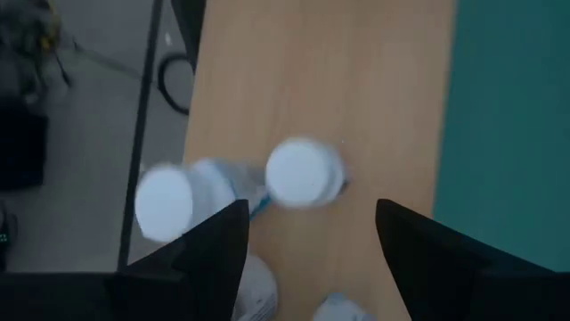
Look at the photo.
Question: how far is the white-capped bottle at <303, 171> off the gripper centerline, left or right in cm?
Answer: 0.2 cm left.

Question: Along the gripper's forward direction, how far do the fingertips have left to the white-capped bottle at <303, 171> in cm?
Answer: 4.2 cm.

